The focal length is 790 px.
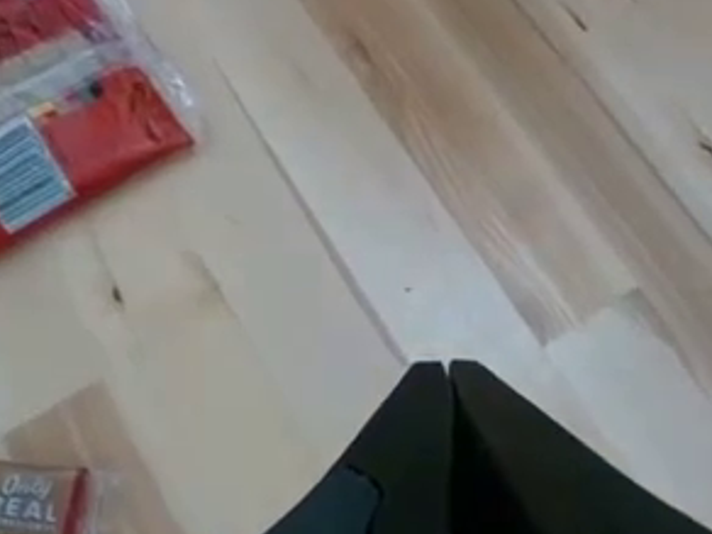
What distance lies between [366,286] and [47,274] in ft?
0.377

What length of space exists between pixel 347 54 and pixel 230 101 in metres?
0.051

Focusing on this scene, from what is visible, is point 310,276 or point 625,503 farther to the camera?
point 310,276

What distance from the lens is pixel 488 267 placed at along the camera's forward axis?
0.938 ft

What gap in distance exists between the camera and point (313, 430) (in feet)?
0.858

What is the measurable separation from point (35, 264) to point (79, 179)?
0.035 meters

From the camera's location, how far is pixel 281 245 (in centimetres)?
28.9

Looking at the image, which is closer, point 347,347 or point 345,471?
point 345,471

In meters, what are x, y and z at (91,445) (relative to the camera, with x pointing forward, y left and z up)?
(0.260, 0.087, -0.058)

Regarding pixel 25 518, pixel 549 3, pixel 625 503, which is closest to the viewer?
pixel 625 503

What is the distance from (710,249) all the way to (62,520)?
0.241 m

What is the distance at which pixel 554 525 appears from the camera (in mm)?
63

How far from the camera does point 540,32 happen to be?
0.325 m

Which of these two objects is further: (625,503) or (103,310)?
(103,310)

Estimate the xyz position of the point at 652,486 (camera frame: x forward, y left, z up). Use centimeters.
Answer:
(25.6, -9.6, -7.1)

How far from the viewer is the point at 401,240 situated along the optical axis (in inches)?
11.42

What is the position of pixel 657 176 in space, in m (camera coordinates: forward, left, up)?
(0.301, -0.115, 0.034)

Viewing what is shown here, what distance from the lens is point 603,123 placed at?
309mm

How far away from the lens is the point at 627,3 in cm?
33.0

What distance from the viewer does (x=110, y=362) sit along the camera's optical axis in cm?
27.2

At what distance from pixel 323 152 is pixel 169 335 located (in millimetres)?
90

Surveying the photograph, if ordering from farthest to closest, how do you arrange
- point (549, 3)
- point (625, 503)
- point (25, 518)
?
point (549, 3), point (25, 518), point (625, 503)

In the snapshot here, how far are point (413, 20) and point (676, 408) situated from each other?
0.598 feet
